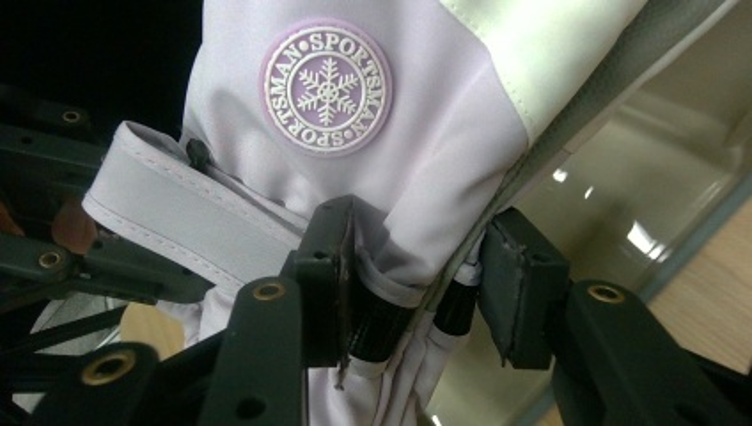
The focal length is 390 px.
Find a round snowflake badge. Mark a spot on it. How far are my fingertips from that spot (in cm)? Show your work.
Where the fingertips would meet: at (405, 235), depth ≈ 11.2 cm
Round snowflake badge: at (327, 86), depth ≈ 8.4 cm
Ahead = object depth - fingertip depth = 8.4 - 11.2 = -2.8 cm
Right of the fingertips ≈ -1.9 cm
Down from the fingertips ≈ -3.4 cm
Straight-line distance = √(ahead² + right² + down²) = √((-2.8)² + (-1.9)² + (-3.4)²) = 4.8 cm
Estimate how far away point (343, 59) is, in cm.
8.2
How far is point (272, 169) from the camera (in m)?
0.096
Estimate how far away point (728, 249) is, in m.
0.188
